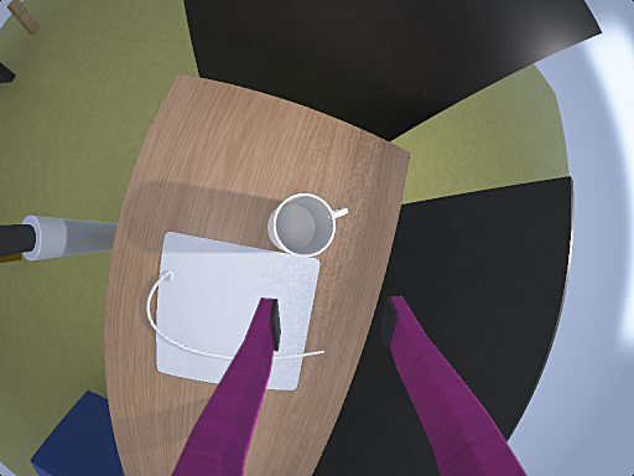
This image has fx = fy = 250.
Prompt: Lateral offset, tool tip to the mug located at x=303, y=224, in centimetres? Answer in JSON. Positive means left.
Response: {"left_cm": 2.4}

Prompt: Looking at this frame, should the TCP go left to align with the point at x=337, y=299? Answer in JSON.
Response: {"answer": false}

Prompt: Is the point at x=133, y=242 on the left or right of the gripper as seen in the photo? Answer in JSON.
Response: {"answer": "left"}

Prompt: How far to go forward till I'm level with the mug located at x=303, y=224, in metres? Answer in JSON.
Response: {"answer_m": 0.296}

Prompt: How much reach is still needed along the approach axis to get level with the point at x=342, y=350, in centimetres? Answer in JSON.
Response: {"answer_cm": 22.9}

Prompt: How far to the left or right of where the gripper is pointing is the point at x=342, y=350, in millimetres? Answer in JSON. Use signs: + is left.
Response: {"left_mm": -46}

